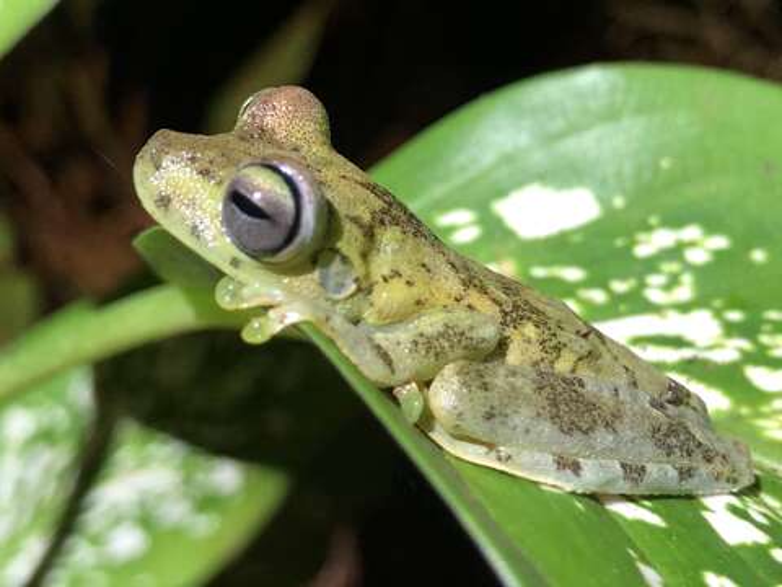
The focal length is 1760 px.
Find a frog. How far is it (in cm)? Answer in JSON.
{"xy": [422, 312], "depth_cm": 10.4}
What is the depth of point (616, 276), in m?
0.12
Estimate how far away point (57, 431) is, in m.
0.13
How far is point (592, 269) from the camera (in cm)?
11.8
